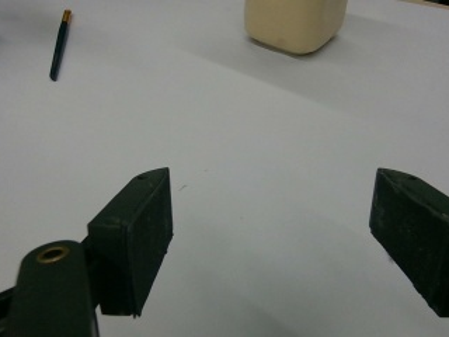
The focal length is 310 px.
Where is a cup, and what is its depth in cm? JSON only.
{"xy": [295, 24], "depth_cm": 26.7}
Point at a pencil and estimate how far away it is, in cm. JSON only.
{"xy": [58, 45], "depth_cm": 29.9}
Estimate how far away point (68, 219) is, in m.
0.172
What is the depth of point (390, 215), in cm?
9.0
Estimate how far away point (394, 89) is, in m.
0.259
